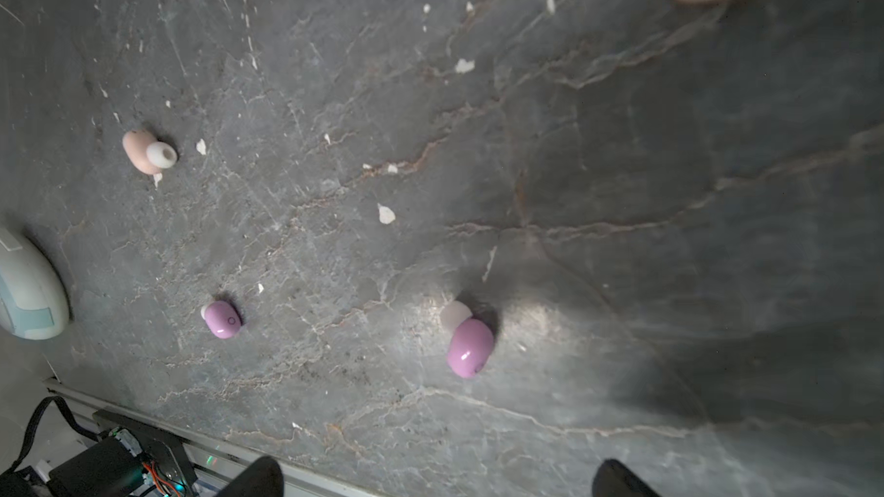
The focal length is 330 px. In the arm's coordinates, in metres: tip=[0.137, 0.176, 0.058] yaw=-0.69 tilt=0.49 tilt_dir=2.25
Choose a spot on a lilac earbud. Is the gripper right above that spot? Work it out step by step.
Lilac earbud: at (221, 317)
Where the gripper would land: (491, 377)
Gap right in the picture ≈ -0.162 m
Gap up in the picture ≈ -0.004 m
Picture right, in the arm's axes = (cos(yaw), sin(yaw)) = (cos(-0.69), sin(-0.69)) = (0.771, -0.637)
Picture up, in the arm's axes = (-sin(yaw), cos(yaw)) = (0.637, 0.771)
Move = gap right * picture right + gap up * picture up = -0.162 * (0.771, -0.637) + (-0.004) * (0.637, 0.771) = (-0.127, 0.100) m
Target = tip + move = (0.137, 0.176) + (-0.127, 0.100) = (0.010, 0.276) m
Distance to move = sqrt((-0.127)^2 + 0.100^2) = 0.162 m
Lined up (within 0.02 m)? 0.162 >= 0.02, so no
